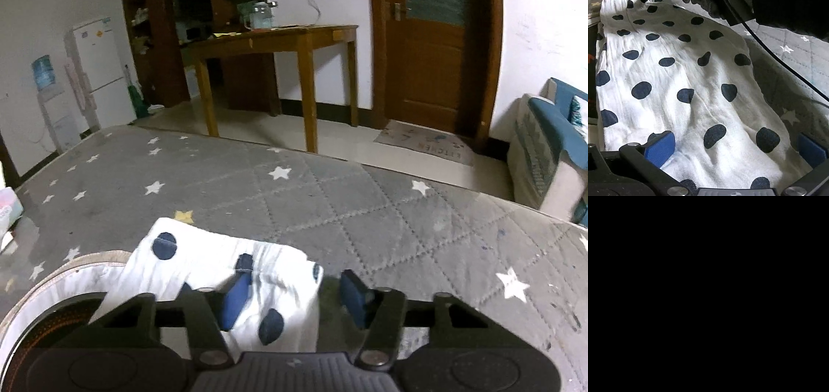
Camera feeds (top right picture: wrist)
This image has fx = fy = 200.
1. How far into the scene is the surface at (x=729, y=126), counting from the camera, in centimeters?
17.2 cm.
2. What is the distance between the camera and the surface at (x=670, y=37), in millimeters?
273 mm.
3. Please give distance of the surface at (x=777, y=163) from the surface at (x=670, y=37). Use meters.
0.213 m.
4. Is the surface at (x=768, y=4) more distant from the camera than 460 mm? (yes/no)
No.
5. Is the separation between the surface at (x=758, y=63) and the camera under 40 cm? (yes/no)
Yes.
